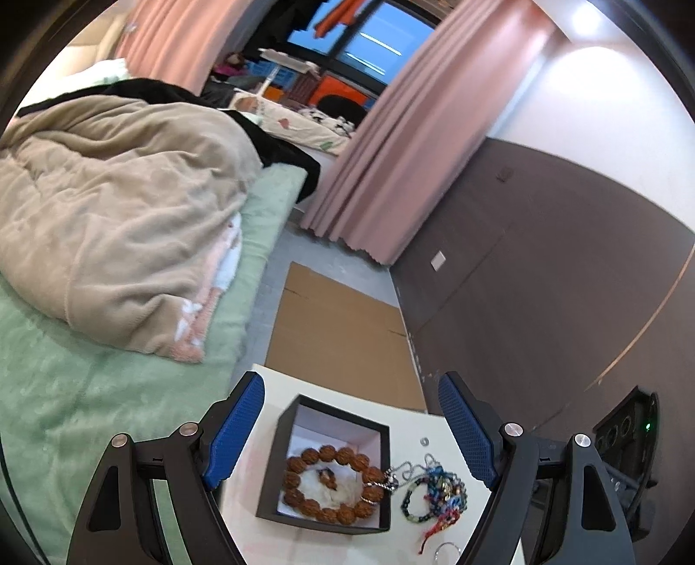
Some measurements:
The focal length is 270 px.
- How far is the white bench at (278, 387) to the black box at (269, 470) in metres? Leave out the unit.
= 0.11
- Guess how far the black box at (269, 470) is from the lens. (Unit: metres) Leave out the unit.
= 0.19
- does the white bench at (278, 387) sit further than 0.2 meters away from the lens
Yes or no?
= Yes
- Estimate how far from the lens the point at (468, 138) is. (Unit: metres) Leave out the unit.
= 1.24
- If I'm looking through this camera, how far away is the point at (312, 324) in metres? Leave out the unit.
= 1.08
- What's the depth to the point at (485, 151) in metres? Leave out the unit.
= 1.30
- How far does the point at (208, 434) lie from the point of view of this shot in metres? Leave out the unit.
= 0.07
